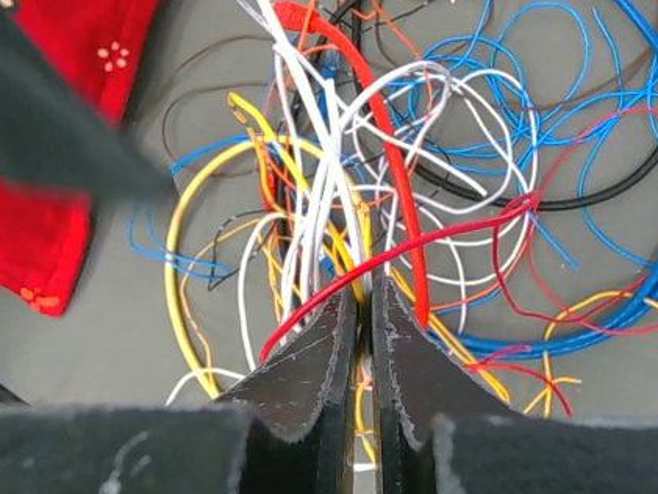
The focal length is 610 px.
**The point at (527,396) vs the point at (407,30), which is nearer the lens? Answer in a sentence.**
The point at (527,396) sits closer.

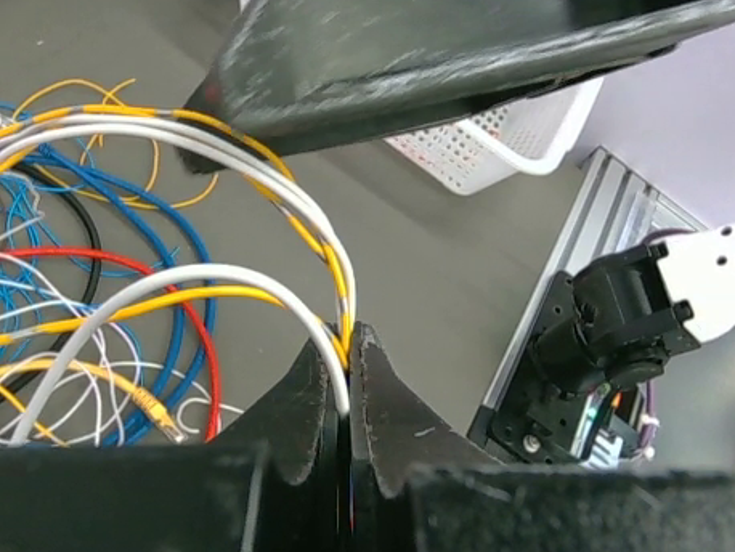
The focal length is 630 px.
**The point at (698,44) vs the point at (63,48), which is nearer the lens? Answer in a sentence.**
The point at (63,48) sits closer.

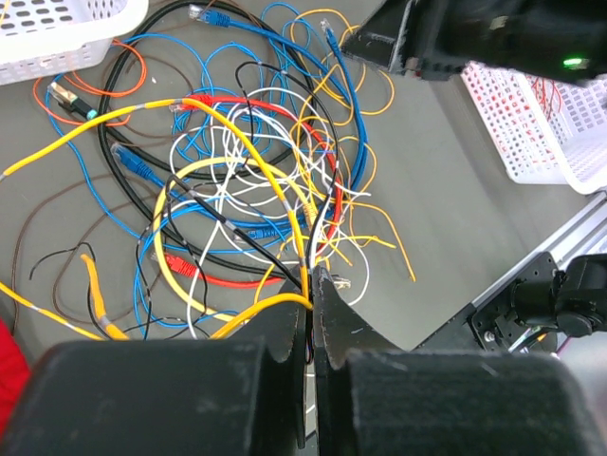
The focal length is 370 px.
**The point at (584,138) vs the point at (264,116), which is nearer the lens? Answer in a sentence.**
The point at (264,116) sits closer.

